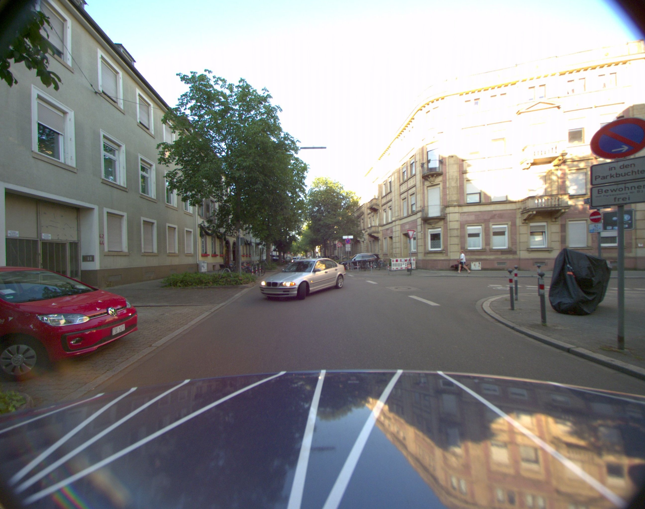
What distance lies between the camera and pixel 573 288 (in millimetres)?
5197

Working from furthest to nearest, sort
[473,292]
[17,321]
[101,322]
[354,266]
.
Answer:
[354,266]
[473,292]
[101,322]
[17,321]

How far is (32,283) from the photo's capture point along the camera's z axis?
402cm

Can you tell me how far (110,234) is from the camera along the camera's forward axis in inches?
447

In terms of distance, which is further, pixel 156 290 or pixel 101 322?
pixel 156 290

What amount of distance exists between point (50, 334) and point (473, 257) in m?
20.9

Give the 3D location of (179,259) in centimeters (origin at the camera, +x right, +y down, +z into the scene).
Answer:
(-1103, 16, 1726)

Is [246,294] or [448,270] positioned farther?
[448,270]

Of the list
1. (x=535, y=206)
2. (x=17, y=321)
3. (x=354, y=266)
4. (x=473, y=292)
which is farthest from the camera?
(x=354, y=266)

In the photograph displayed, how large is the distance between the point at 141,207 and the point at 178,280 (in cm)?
586

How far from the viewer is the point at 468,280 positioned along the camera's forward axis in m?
13.3

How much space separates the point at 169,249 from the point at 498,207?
962 inches

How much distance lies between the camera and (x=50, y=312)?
3308 mm

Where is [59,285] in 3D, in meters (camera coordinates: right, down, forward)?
(-4.83, 0.52, 4.14)

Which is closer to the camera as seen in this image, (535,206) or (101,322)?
(101,322)

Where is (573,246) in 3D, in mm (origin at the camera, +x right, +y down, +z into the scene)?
(17512, -732, 15883)

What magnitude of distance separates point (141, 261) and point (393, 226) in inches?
881

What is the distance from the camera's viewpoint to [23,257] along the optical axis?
810cm

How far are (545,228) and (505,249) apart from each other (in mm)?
2839

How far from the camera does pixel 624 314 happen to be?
18.3 feet

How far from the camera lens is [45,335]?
123 inches

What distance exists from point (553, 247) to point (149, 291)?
82.3 ft

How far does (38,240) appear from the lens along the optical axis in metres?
8.59
